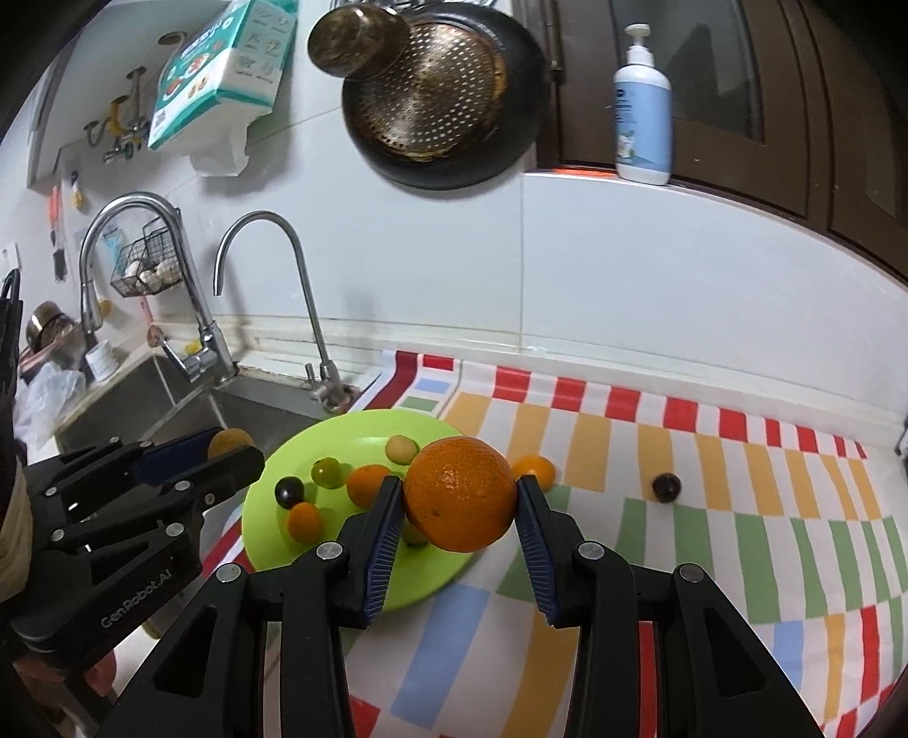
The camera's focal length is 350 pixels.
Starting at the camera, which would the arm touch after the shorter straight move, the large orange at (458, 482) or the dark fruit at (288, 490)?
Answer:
the large orange
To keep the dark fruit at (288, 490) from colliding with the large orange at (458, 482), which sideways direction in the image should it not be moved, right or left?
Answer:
right
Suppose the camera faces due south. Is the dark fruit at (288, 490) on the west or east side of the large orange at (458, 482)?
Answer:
east
